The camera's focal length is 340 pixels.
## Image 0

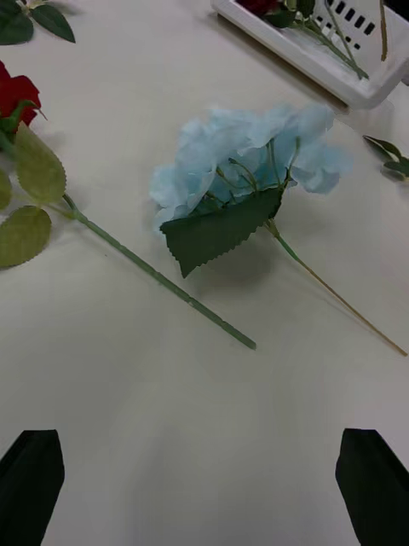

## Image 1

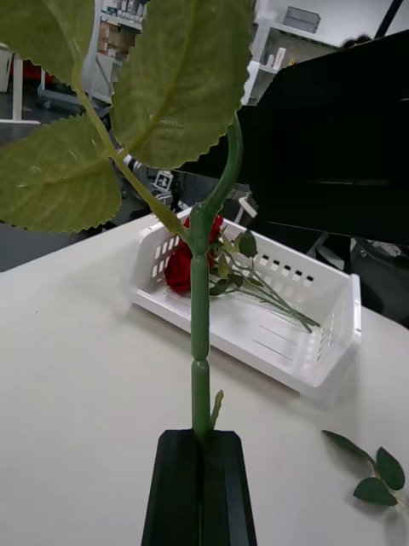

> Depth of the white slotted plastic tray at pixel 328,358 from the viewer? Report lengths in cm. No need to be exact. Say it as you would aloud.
Fifty-one centimetres.
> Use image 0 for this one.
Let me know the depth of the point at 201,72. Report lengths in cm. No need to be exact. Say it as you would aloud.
Forty-six centimetres.
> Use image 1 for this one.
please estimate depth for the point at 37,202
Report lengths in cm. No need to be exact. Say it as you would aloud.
Eight centimetres.
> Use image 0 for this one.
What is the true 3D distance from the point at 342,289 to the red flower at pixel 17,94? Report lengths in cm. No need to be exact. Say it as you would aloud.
Thirty-three centimetres.
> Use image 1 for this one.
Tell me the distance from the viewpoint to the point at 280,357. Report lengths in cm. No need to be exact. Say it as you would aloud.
Fifty-five centimetres.
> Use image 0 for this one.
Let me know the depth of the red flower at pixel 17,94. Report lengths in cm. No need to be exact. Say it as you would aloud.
Twenty-four centimetres.
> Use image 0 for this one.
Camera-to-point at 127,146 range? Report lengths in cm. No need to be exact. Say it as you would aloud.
Thirty-three centimetres.
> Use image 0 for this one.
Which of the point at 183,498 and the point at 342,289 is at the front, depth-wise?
The point at 183,498.
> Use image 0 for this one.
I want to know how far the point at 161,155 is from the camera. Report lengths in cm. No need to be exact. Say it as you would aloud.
Thirty-four centimetres.
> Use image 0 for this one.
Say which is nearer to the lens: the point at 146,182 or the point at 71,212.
The point at 71,212.
